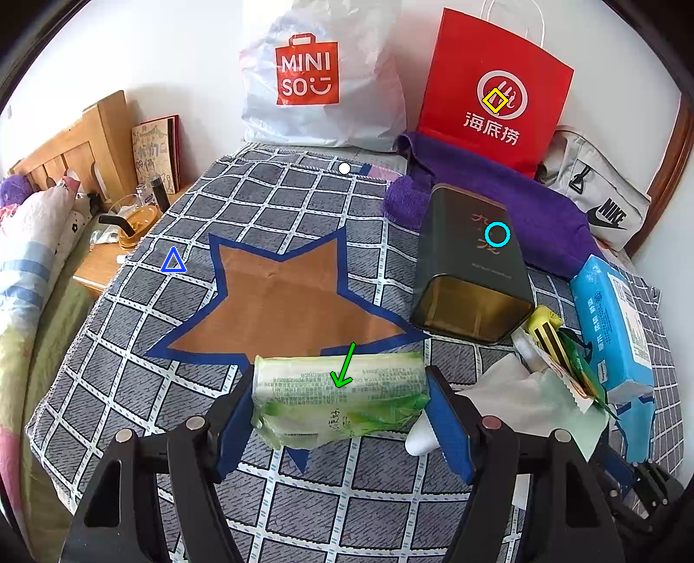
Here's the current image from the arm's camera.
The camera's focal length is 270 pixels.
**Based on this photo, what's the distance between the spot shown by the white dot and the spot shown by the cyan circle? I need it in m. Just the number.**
0.217

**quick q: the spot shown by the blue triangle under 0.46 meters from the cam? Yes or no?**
Yes

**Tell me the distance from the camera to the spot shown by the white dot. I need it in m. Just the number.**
0.315

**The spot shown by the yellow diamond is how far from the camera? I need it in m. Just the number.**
0.265

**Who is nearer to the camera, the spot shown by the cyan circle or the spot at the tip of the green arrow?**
spot at the tip of the green arrow

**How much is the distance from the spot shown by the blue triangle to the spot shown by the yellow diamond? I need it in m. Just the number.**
0.469

